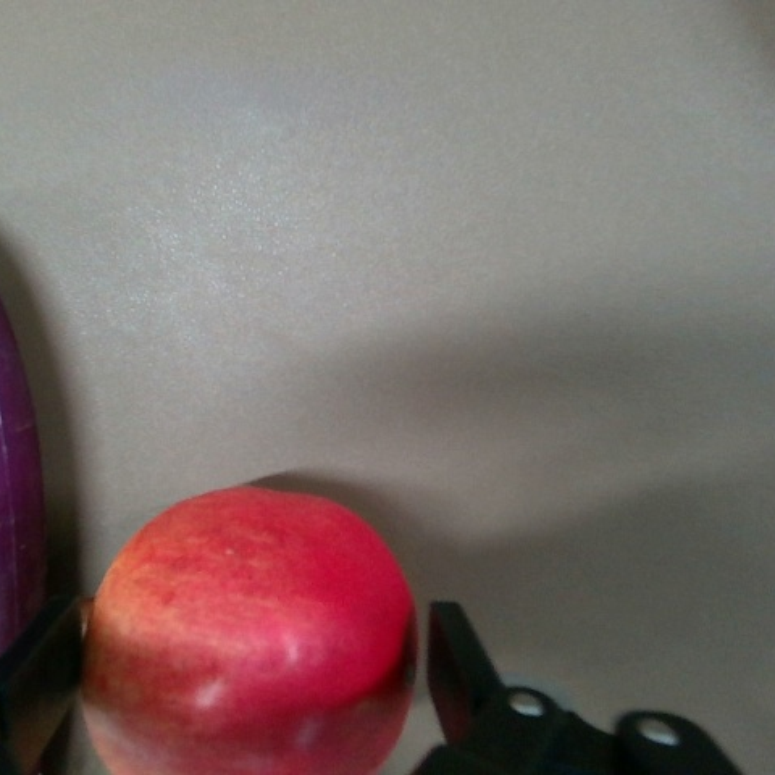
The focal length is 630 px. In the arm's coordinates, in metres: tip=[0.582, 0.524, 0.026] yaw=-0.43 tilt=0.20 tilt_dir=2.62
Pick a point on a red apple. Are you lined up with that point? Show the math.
Red apple: pixel (249, 622)
Spot straight below the gripper: (261, 617)
Offset right in the image ≈ 0.007 m
Offset up in the image ≈ 0.015 m
Image right, in the arm's axes = (cos(yaw), sin(yaw)) = (cos(-0.43), sin(-0.43)) = (0.909, -0.417)
Image up, in the arm's axes = (-sin(yaw), cos(yaw)) = (0.417, 0.909)
Move = offset right · image right + offset up · image up = 0.007 · (0.909, -0.417) + 0.015 · (0.417, 0.909) = (0.013, 0.011) m
Goal = tip + move = (0.582, 0.524) + (0.013, 0.011) = (0.595, 0.535) m
Distance to move = √(0.013² + 0.011²) = 0.017 m
Lined up (within 0.02 m)? 0.017 < 0.02, so yes
